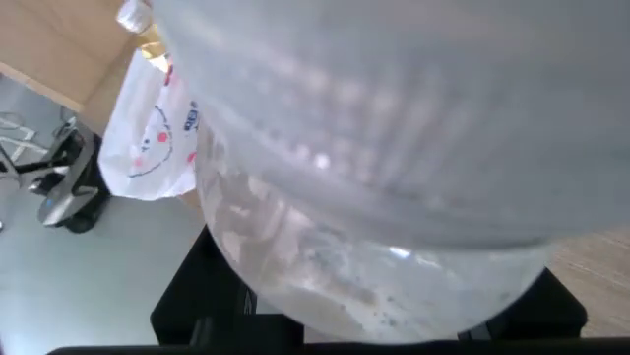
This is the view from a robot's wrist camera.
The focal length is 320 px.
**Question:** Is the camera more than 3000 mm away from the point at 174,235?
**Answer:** no

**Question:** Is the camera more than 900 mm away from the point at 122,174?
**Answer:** no

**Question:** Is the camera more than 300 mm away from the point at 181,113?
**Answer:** yes

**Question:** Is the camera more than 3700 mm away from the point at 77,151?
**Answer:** no

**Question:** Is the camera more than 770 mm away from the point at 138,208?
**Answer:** yes

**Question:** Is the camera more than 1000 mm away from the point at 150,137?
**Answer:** no

